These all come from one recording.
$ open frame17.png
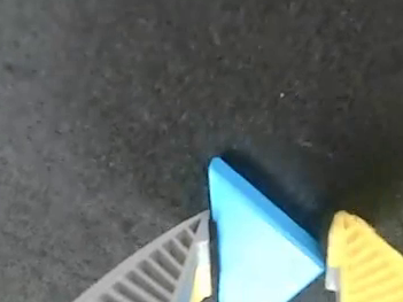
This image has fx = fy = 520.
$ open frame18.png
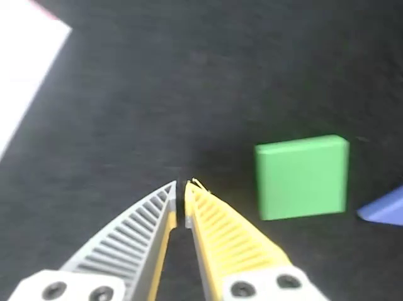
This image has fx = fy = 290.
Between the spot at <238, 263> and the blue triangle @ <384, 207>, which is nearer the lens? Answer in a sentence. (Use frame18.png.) Looking at the blue triangle @ <384, 207> and the spot at <238, 263>, what sits nearer the lens is the spot at <238, 263>.
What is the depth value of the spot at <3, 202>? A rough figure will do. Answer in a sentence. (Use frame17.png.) The distance between the lens and the spot at <3, 202> is 11 cm.
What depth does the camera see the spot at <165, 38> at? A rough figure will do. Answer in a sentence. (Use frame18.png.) The camera is separated from the spot at <165, 38> by 11 cm.
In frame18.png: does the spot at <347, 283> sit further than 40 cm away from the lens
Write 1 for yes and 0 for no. 0
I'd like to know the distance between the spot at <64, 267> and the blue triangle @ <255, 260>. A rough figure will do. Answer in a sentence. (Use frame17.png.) The estimated distance from the blue triangle @ <255, 260> to the spot at <64, 267> is 4 cm.
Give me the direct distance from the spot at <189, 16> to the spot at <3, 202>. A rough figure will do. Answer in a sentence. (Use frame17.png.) distance from the spot at <189, 16> to the spot at <3, 202> is roughly 6 cm
